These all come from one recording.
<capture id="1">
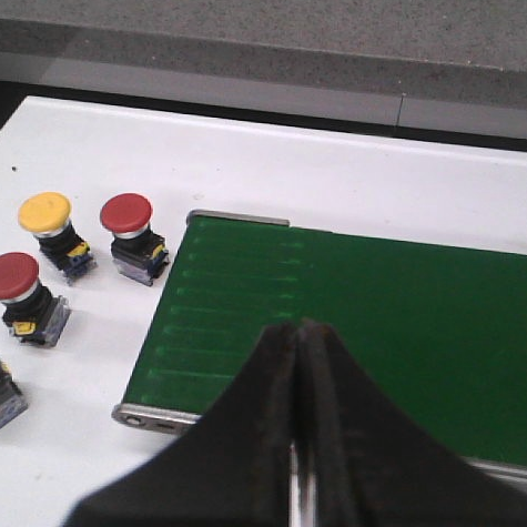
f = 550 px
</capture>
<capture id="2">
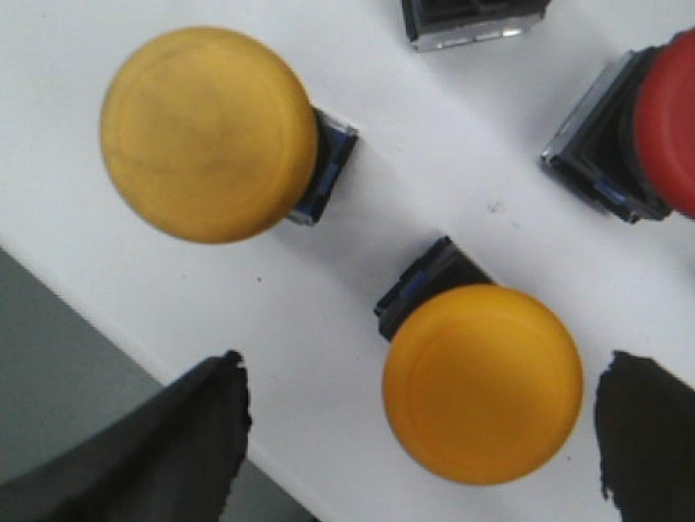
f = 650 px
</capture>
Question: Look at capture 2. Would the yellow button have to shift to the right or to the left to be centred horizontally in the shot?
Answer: right

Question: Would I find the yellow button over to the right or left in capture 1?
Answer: left

